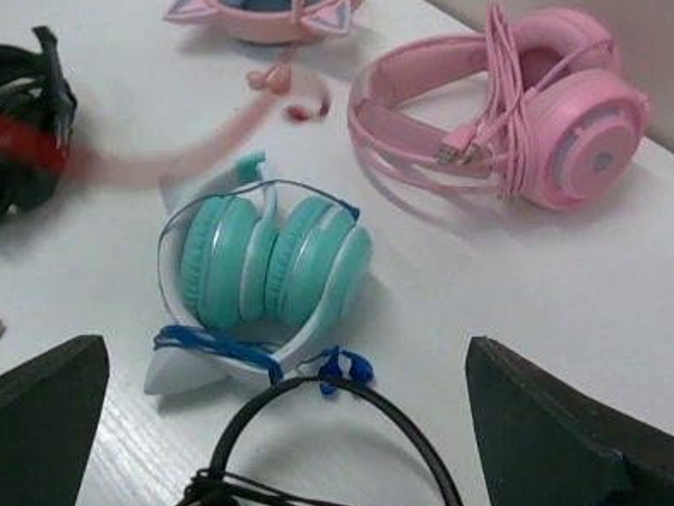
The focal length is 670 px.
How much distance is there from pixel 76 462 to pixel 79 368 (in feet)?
0.060

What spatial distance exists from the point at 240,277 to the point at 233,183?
9.3 cm

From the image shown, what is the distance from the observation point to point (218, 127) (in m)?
0.576

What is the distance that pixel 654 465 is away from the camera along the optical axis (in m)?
0.078

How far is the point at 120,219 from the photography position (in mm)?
517

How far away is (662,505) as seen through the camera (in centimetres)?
6.8

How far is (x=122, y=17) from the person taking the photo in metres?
0.660

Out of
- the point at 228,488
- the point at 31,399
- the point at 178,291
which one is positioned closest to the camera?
the point at 31,399

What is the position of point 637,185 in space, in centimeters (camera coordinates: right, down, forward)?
(24.1, -5.4, 55.0)

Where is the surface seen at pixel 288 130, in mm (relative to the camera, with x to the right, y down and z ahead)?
(-42, -104, 575)

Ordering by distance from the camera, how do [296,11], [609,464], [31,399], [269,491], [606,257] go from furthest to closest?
[296,11], [606,257], [269,491], [31,399], [609,464]

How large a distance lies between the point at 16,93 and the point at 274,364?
0.299 meters

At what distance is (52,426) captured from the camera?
116 millimetres

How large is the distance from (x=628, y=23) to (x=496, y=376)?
19.63 inches

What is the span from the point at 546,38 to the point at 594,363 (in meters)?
0.242

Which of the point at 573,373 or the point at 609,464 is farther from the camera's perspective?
the point at 573,373

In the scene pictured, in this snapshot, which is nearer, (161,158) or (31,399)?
(31,399)

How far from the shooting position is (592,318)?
0.478 m

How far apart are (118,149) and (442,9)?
34.8 cm

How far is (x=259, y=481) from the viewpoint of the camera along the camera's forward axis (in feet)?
1.328

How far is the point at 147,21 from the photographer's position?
65.7 cm

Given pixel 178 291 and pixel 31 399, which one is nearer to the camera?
pixel 31 399

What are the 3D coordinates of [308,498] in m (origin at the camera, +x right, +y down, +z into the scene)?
(-0.017, 0.147, 0.398)
